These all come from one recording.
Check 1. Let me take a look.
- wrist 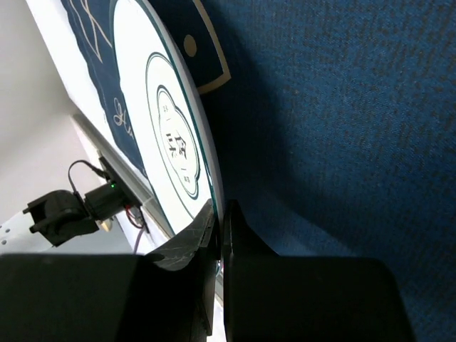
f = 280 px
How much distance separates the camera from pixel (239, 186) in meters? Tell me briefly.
Estimated at 0.169 m.
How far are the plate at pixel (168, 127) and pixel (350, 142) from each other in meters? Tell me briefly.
0.136 m or so.
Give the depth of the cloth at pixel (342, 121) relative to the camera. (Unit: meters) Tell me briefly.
0.093 m, roughly.
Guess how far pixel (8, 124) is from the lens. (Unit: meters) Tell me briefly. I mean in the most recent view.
0.618 m from the camera.
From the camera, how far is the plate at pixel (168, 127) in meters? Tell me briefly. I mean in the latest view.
Approximately 0.198 m.
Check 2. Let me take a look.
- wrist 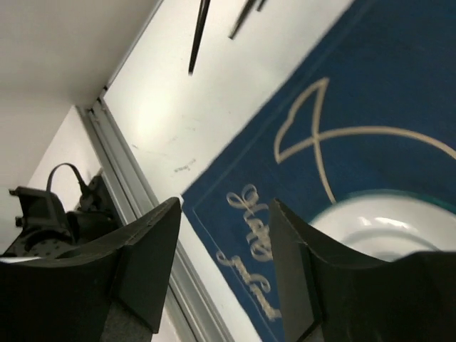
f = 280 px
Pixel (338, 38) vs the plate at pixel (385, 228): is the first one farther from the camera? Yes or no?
yes
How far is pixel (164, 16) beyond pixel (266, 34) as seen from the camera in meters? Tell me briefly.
It's 0.122 m deeper.
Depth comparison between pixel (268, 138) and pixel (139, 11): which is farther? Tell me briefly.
It's pixel (139, 11).
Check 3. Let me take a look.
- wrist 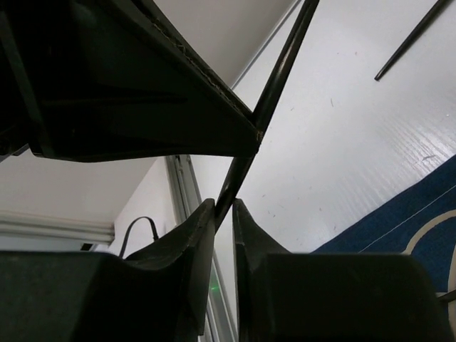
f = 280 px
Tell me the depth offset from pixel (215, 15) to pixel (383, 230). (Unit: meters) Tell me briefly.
Approximately -0.210 m.
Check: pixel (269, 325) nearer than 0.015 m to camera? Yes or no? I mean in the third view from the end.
no
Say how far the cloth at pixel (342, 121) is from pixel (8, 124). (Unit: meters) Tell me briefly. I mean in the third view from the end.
Straight line: 0.758 m.
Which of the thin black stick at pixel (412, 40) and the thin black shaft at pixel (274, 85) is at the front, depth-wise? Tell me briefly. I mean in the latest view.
That would be the thin black shaft.
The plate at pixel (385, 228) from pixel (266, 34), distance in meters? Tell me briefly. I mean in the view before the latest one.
About 0.260 m, straight-line.
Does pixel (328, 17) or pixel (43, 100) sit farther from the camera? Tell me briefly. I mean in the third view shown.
Pixel (328, 17), I'd say.
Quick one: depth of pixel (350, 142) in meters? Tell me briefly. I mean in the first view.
Roughly 0.095 m from the viewpoint.
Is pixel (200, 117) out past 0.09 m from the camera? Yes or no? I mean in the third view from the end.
yes
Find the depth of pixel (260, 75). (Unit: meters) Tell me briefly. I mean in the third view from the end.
It's about 0.113 m away.
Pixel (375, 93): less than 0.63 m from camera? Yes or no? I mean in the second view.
yes
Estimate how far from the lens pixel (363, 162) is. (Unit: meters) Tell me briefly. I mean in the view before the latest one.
Roughly 0.260 m from the viewpoint.
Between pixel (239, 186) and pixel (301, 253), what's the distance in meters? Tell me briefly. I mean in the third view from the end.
It's about 0.052 m.
